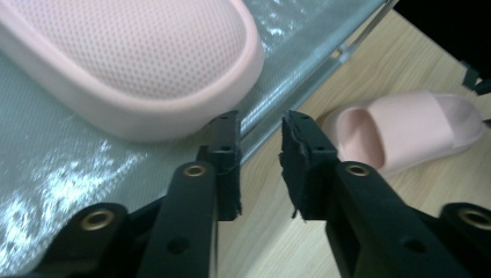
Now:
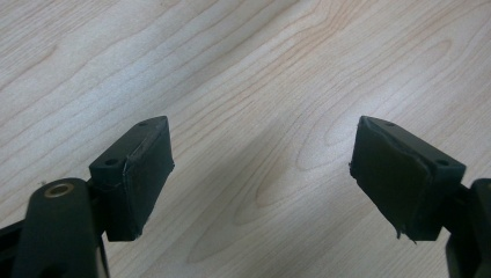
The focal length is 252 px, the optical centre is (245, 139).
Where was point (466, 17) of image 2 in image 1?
out of view
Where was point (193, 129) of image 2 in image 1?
out of view
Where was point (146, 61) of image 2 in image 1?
out of view
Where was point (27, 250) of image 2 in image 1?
on the gripper
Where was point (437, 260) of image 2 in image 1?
out of view
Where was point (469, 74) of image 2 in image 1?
out of view
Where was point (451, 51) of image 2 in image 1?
out of view
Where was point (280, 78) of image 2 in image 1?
out of view
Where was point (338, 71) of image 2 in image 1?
out of view
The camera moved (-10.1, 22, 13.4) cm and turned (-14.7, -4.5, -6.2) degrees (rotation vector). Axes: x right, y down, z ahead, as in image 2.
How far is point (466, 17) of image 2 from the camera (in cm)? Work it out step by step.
Match in image 1: out of view, so can't triangulate
Depth by eye ≈ 15.7 cm
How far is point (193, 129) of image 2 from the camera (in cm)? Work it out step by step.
Match in image 1: out of view, so can't triangulate
Depth by eye ≈ 13.4 cm
